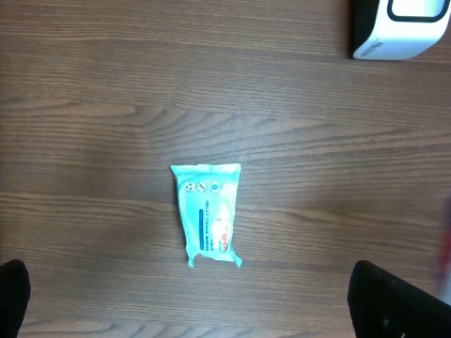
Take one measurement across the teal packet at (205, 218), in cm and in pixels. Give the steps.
Real size: about 11.5 cm
Edges: (205, 165), (206, 257)
Size in pixels = sqrt((206 - 205)^2 + (257 - 165)^2) = 92 px
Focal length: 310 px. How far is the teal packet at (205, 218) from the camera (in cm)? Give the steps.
Distance from the camera = focal length * real size / size in pixels = 310 * 11.5 / 92 = 38.8 cm
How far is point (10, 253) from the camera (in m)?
0.392
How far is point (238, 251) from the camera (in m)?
0.404
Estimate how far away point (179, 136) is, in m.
0.403
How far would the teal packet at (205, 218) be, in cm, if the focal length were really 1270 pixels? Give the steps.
Distance from the camera = focal length * real size / size in pixels = 1270 * 11.5 / 92 = 158.8 cm
